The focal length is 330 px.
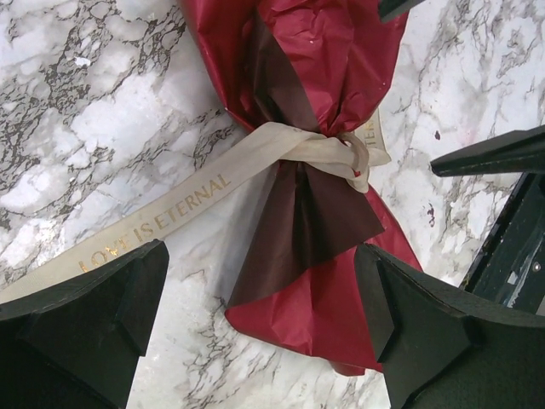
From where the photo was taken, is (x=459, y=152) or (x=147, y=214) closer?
(x=459, y=152)

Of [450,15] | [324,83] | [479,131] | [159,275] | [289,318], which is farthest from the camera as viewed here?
[479,131]

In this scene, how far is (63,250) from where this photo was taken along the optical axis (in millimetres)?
209

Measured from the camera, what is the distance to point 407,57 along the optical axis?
0.322 m

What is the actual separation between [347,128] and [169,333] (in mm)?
196

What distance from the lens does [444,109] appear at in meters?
0.347

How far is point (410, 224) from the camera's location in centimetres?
33.5

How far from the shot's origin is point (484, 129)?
0.377m

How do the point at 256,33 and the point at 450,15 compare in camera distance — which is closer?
the point at 256,33

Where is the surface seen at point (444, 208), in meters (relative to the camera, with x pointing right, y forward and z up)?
(0.180, 0.355, 0.000)

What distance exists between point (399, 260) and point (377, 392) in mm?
275

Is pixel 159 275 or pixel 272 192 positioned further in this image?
pixel 272 192

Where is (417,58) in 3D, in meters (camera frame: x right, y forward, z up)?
(0.141, 0.327, 0.149)

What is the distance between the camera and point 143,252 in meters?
0.127

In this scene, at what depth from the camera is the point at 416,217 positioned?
338 mm

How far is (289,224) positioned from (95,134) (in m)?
0.140

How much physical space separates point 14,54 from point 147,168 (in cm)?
9.7

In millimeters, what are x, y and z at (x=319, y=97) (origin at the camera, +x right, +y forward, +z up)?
(29, 219, 73)

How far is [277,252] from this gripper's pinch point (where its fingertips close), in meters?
0.085

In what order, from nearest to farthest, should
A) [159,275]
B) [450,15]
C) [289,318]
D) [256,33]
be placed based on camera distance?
1. [159,275]
2. [256,33]
3. [289,318]
4. [450,15]

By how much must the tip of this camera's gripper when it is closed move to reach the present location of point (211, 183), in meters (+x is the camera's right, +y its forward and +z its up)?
(-0.037, 0.078, 0.036)

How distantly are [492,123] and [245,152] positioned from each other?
32.3 centimetres

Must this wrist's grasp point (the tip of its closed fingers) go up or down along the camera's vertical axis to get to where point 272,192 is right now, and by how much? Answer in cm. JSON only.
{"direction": "up", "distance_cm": 3.0}

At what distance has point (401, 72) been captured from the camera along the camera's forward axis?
1.048 ft

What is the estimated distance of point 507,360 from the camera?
0.183 feet

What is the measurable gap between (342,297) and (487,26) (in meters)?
0.353

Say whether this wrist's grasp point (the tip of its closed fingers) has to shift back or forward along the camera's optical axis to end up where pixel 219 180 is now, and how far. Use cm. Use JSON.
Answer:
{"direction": "forward", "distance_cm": 7.7}
